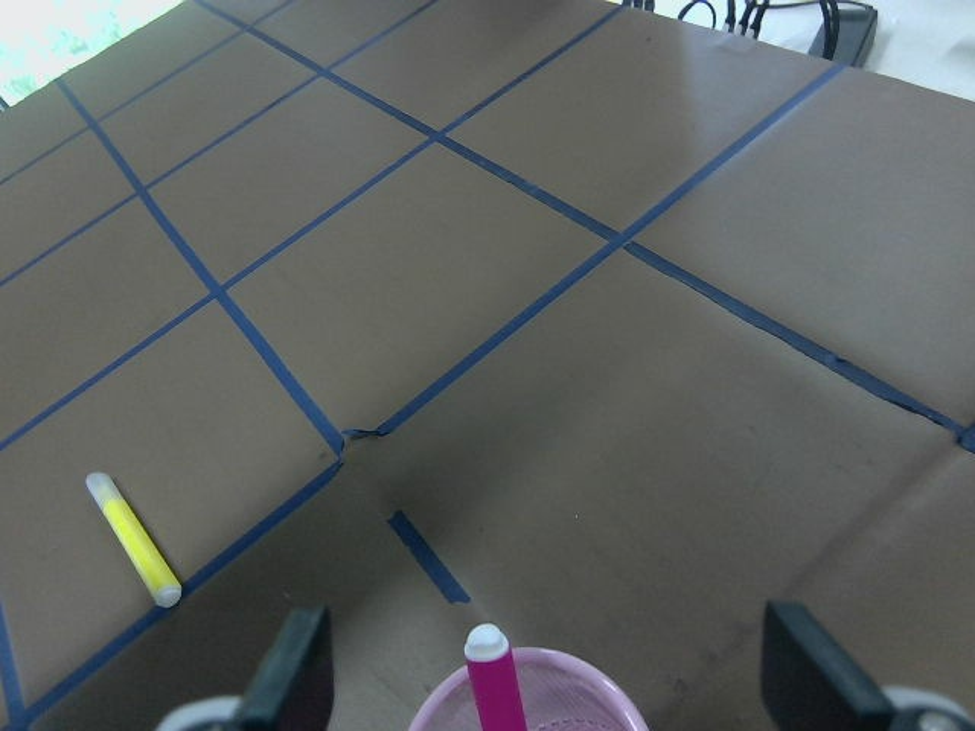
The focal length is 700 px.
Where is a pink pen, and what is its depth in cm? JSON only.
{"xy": [489, 655], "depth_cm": 23.9}
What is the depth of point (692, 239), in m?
0.478
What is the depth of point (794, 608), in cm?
14.0
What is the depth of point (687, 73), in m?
0.594
